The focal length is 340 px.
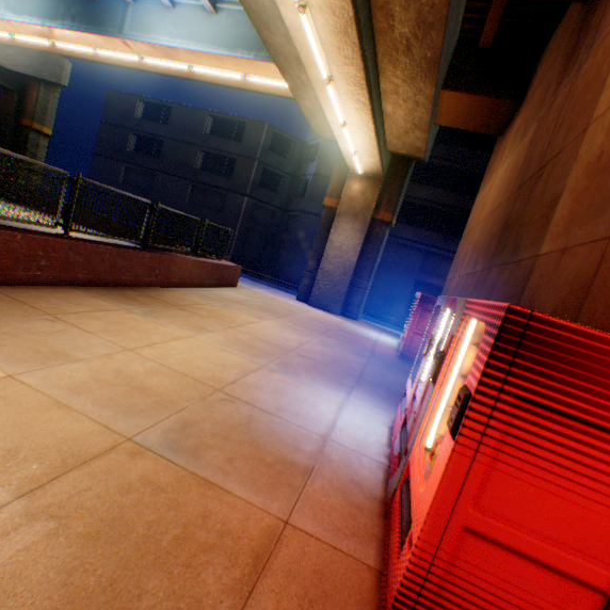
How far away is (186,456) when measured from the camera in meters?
2.98

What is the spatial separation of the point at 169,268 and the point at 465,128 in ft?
34.5

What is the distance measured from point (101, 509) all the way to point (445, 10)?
8.41 m

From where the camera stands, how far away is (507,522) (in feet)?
5.62

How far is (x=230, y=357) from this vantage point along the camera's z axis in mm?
5760

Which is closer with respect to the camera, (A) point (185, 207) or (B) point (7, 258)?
(B) point (7, 258)

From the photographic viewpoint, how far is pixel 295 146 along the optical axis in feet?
96.0

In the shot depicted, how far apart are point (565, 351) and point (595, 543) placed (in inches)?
36.0

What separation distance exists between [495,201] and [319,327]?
233 inches

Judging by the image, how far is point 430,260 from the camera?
82.6ft

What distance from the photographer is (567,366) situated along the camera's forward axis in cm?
161

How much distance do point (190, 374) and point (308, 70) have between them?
7.51m

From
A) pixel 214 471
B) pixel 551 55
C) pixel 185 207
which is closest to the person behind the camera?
pixel 214 471

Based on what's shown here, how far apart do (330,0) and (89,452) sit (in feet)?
23.9

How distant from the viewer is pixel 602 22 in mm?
4674

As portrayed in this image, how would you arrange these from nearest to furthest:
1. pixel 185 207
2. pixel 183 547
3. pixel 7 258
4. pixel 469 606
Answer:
pixel 469 606 → pixel 183 547 → pixel 7 258 → pixel 185 207

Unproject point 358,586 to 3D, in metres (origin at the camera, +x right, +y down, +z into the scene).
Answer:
(0.35, 1.86, 2.26)

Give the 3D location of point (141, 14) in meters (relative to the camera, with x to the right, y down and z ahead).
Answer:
(-5.94, -10.53, 12.33)

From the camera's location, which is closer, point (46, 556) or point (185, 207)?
point (46, 556)

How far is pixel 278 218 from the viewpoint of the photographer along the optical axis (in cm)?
3019

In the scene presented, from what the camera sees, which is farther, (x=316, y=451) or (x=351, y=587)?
(x=316, y=451)

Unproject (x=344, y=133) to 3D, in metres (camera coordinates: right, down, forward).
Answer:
(1.25, -5.38, 10.71)

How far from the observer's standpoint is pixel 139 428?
317cm
